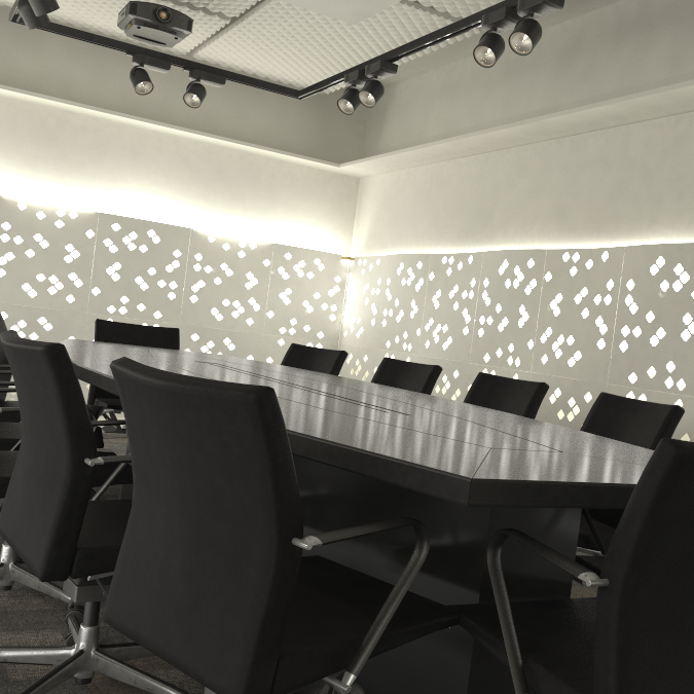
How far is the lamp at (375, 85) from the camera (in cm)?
414.7
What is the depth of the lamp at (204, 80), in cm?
465.2
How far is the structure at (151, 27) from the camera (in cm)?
480.3
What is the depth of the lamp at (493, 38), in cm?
333.6
